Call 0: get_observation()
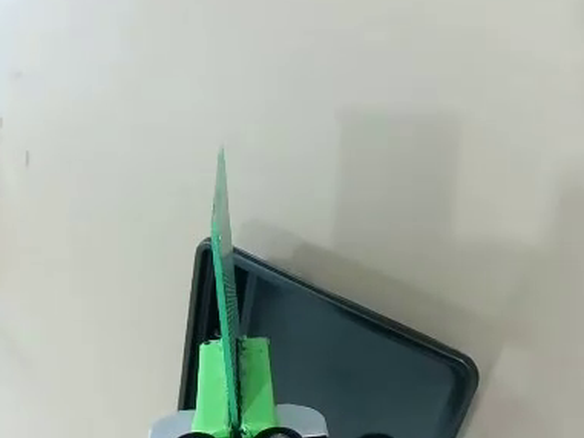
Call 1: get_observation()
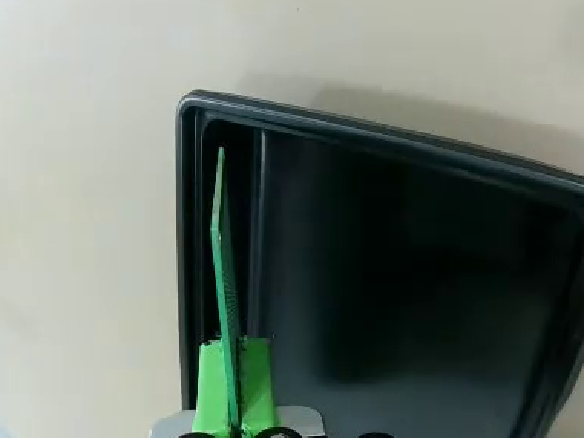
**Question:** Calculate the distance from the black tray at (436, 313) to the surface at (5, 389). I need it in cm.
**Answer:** 48.5 centimeters

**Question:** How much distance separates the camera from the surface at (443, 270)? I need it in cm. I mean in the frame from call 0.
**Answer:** 21.6 centimeters

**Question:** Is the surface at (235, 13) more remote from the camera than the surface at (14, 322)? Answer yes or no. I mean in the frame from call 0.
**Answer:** No

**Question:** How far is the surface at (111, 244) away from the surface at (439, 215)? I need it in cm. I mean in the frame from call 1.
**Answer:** 18.5 centimeters

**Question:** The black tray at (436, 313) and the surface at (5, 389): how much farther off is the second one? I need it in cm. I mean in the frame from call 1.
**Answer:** 32.0 centimeters

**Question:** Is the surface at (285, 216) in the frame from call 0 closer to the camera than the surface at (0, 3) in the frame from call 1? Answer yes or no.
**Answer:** Yes

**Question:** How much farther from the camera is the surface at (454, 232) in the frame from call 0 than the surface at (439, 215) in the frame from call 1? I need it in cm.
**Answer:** 4.9 centimeters

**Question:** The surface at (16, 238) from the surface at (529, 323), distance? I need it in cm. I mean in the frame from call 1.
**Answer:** 34.3 centimeters

